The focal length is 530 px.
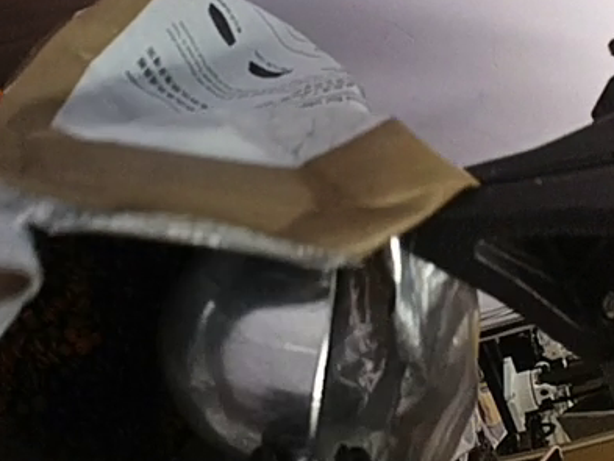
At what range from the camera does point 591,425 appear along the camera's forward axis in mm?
2704

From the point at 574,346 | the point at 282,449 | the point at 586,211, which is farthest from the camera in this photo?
the point at 574,346

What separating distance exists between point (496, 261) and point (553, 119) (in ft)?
1.831

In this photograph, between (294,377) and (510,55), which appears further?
(510,55)

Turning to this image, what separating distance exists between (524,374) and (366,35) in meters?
1.035

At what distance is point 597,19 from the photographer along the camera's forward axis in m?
0.522

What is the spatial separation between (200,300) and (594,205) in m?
0.091

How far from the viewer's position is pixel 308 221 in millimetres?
97

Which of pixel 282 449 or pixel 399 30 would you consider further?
pixel 399 30

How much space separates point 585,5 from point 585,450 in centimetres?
264.9

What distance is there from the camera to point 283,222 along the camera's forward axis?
9.5 cm

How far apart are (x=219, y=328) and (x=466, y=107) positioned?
1.950 ft

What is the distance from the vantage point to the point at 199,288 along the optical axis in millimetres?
97

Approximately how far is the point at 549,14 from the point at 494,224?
54.6 centimetres

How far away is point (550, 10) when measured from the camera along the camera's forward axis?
0.534m

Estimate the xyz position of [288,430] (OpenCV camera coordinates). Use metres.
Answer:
(-0.003, 0.036, 0.089)

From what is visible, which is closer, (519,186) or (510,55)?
(519,186)

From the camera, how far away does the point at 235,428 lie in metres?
0.092

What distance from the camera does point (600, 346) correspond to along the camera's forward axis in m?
0.134

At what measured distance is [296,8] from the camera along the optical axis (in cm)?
61.0

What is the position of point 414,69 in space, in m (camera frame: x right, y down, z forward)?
(0.132, -0.196, 0.613)

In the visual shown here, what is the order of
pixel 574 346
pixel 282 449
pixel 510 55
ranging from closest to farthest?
1. pixel 282 449
2. pixel 574 346
3. pixel 510 55

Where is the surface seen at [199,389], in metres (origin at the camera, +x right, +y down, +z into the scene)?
(-0.020, 0.030, 0.093)
